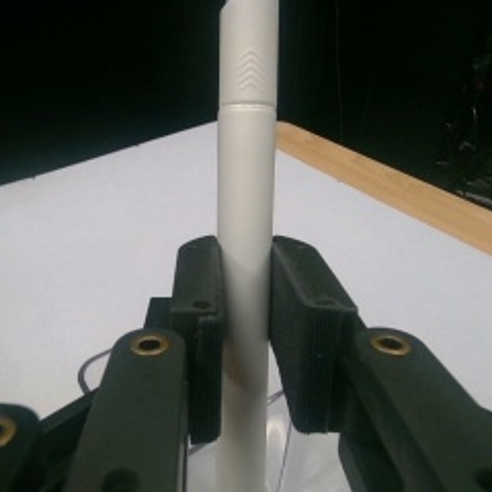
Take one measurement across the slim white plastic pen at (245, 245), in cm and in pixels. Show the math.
Actual size ≈ 1.0 cm
Endpoints: (219, 245), (268, 246)
Size in pixels = sqrt((268 - 219)^2 + (246 - 245)^2) = 49 px
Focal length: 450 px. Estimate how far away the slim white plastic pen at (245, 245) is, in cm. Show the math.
Distance from the camera = focal length * actual size / size in pixels = 450 * 1.0 / 49 = 9.2 cm
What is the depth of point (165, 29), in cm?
60.9
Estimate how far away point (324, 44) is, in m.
1.352
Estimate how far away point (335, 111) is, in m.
1.519
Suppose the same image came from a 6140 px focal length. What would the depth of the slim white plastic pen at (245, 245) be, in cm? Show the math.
Distance from the camera = focal length * actual size / size in pixels = 6140 * 1.0 / 49 = 125.3 cm
